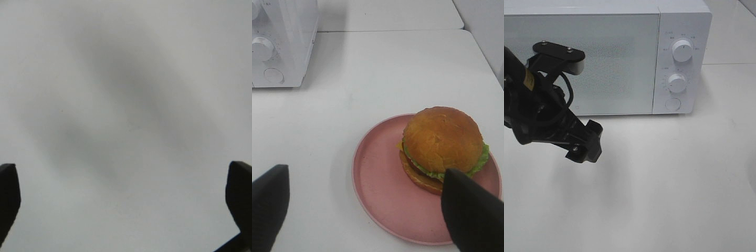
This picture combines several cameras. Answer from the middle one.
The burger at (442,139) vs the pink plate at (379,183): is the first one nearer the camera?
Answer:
yes
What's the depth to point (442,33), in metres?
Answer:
Maybe 0.681 metres.
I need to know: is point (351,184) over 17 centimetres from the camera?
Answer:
yes
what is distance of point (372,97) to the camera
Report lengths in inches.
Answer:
Its depth is about 20.4 inches.
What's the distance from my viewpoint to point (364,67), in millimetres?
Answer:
Depth: 582 millimetres.
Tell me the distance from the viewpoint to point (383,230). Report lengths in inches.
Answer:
Somewhere near 13.7 inches.
